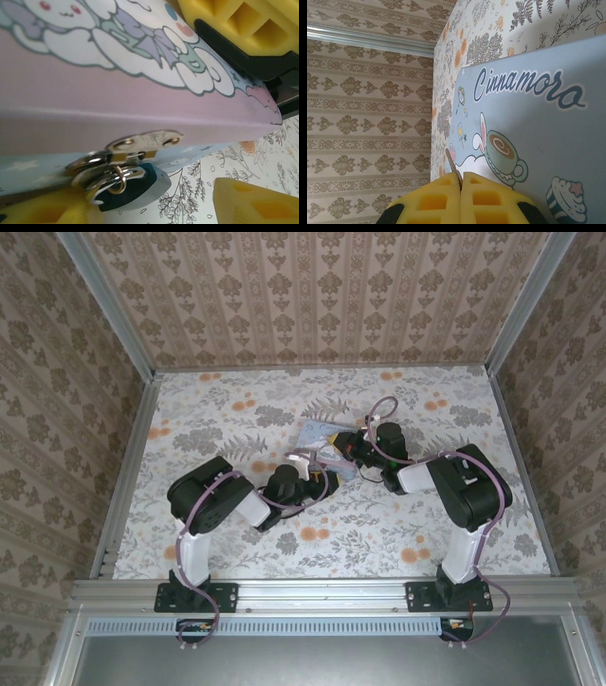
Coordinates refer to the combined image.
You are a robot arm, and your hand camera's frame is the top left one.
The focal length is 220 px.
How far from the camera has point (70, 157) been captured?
2.42 inches

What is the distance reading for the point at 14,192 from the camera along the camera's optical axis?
79 mm

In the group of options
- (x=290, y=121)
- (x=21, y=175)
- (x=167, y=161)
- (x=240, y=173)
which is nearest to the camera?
(x=21, y=175)

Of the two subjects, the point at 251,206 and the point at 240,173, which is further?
the point at 240,173

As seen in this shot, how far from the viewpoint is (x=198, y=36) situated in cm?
8.4

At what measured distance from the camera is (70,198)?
0.075 m

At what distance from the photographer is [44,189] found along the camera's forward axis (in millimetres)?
87

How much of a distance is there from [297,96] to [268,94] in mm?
16

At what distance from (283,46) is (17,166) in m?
0.089

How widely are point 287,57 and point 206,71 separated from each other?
0.030 metres

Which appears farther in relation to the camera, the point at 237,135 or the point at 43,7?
the point at 237,135

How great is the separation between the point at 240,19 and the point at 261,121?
38 millimetres

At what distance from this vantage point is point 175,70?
2.48 inches

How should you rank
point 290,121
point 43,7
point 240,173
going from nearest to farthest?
1. point 43,7
2. point 240,173
3. point 290,121

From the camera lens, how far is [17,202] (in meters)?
0.089

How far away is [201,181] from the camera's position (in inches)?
6.57

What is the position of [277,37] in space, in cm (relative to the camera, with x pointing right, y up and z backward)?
(4.4, 2.5, -7.4)

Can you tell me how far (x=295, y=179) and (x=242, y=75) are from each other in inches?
10.93

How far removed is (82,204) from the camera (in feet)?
0.233

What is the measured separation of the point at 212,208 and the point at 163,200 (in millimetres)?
47

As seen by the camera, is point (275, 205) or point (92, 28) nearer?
point (92, 28)

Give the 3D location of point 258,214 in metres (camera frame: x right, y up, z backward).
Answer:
(0.031, -0.029, -0.063)

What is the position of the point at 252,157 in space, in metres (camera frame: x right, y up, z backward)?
(0.113, -0.050, -0.241)
